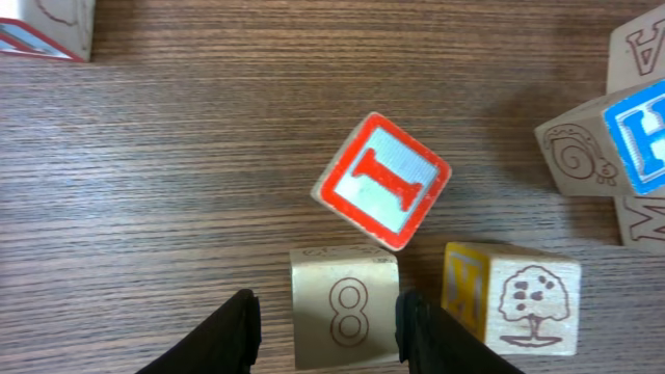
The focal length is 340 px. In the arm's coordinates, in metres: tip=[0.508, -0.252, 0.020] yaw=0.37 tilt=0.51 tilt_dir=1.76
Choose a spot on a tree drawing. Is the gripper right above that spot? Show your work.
Tree drawing: pixel (534, 296)
Going straight down, the gripper lands at: (330, 307)
Error right in the picture ≈ 0.061 m
Error up in the picture ≈ 0.002 m
Picture right, in the arm's axes = (cos(yaw), sin(yaw)) = (cos(0.37), sin(0.37)) = (0.932, 0.362)
Picture up, in the arm's axes = (-sin(yaw), cos(yaw)) = (-0.362, 0.932)
Move = error right * picture right + error up * picture up = 0.061 * (0.932, 0.362) + 0.002 * (-0.362, 0.932) = (0.056, 0.024) m
New position = tip + move = (0.508, -0.252) + (0.056, 0.024) = (0.564, -0.228) m
Distance to move = sqrt(0.056^2 + 0.024^2) = 0.061 m
Lined up (within 0.02 m)? 0.061 >= 0.02, so no
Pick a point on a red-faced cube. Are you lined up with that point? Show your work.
Red-faced cube: pixel (381, 182)
Going straight down, the gripper lands at: (330, 307)
Error right in the picture ≈ 0.014 m
Error up in the picture ≈ 0.035 m
Picture right, in the arm's axes = (cos(yaw), sin(yaw)) = (cos(0.37), sin(0.37)) = (0.932, 0.362)
Picture up, in the arm's axes = (-sin(yaw), cos(yaw)) = (-0.362, 0.932)
Move = error right * picture right + error up * picture up = 0.014 * (0.932, 0.362) + 0.035 * (-0.362, 0.932) = (0.000, 0.038) m
New position = tip + move = (0.508, -0.252) + (0.000, 0.038) = (0.508, -0.214) m
Distance to move = sqrt(0.000^2 + 0.038^2) = 0.038 m
Lined up (within 0.02 m)? 0.038 >= 0.02, so no
